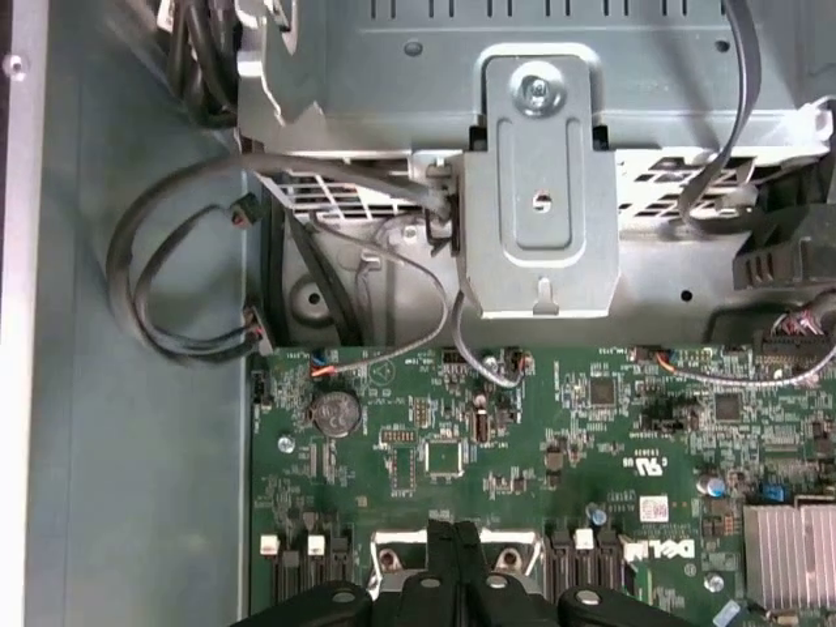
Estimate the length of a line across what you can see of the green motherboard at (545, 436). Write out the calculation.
True size: about 10.5 cm
Edge pixels: (542, 585), (547, 349)
Apparent size = sqrt((547 - 542)^2 + (585 - 349)^2) = 236 px
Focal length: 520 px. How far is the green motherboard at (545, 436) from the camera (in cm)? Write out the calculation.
Depth = focal length * true size / apparent size = 520 * 10.5 / 236 = 23.1 cm
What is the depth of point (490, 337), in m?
0.25
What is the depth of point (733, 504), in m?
0.23
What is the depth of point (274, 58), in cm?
11.3
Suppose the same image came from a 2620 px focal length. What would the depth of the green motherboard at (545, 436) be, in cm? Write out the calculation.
Depth = focal length * true size / apparent size = 2620 * 10.5 / 236 = 116.6 cm
